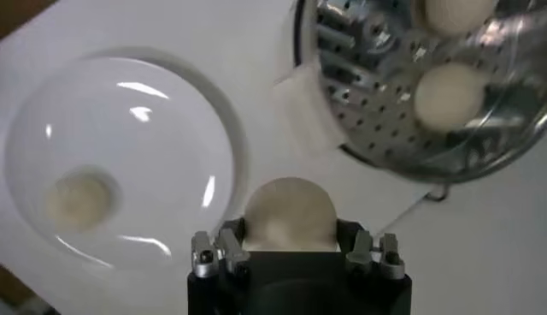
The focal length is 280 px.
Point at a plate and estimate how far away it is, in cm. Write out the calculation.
Location: (116, 119)
Endpoints: (79, 256), (162, 68)
Apparent size = √((162 - 79)² + (256 - 68)²) = 206 px
Physical size ≈ 31.9 cm
Depth = focal length × physical size / apparent size = 280 × 31.9 / 206 = 43.4 cm
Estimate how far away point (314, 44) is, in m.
0.270
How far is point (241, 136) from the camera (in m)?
0.463
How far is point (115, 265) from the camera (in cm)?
45.1
